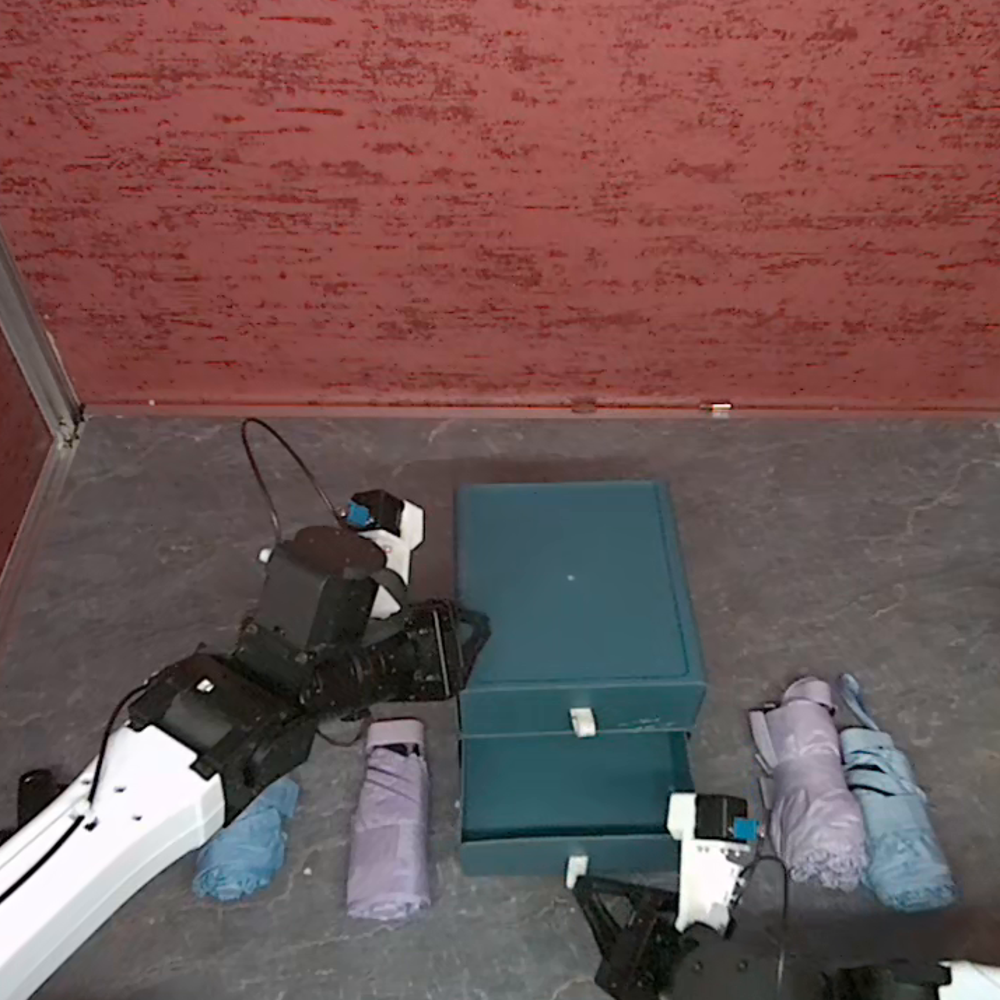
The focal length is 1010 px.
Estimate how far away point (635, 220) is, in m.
1.057
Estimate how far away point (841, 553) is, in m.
1.114
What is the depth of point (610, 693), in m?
0.768
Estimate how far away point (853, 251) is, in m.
1.093
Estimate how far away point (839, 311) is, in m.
1.157
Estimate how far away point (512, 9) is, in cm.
88.6
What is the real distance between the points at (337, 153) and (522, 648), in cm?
54.2
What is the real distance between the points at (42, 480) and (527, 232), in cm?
66.0
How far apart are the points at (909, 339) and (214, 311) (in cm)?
80.7
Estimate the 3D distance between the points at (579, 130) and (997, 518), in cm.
63.9
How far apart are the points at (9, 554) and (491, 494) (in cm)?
63.2
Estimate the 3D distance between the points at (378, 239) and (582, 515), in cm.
41.9
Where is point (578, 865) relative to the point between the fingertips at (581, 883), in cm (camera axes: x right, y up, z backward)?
-0.1, 0.9, -1.3
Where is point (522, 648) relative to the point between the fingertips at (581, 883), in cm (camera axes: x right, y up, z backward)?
-4.4, 17.5, -0.5
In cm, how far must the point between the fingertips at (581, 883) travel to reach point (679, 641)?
19.5
